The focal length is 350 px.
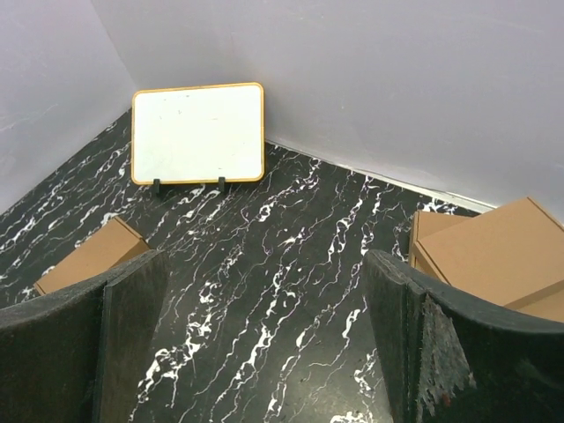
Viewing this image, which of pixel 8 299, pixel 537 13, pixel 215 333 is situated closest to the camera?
pixel 537 13

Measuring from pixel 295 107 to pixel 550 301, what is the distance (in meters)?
0.555

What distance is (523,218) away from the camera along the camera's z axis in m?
0.513

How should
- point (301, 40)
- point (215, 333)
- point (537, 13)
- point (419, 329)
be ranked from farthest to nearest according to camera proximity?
point (301, 40) → point (215, 333) → point (537, 13) → point (419, 329)

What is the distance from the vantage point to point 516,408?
0.199ft

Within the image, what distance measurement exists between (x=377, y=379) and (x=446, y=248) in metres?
0.214

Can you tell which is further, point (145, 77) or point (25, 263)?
point (145, 77)

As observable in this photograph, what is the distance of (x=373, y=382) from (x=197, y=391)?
0.260 m

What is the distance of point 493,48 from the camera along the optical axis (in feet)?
1.534

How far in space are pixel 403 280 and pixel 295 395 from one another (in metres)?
0.460

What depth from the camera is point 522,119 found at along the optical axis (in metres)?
0.514

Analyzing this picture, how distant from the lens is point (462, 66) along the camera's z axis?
0.506 metres

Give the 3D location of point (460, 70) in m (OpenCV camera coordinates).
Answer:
(0.264, -0.215, 0.510)

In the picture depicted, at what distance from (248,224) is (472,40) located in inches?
18.60

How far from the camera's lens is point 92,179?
83.2cm

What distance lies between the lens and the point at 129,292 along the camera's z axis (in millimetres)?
111

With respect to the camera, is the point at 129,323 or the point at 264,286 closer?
the point at 129,323

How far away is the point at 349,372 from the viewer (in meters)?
0.507

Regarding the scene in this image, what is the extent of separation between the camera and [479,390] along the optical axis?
7.0cm

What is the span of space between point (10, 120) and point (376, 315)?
96.0 centimetres

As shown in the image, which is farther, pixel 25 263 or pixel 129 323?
pixel 25 263

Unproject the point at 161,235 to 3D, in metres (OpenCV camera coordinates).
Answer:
(-0.246, 0.043, 0.703)

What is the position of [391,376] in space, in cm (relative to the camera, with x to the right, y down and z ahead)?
(3.6, 5.3, 11.4)
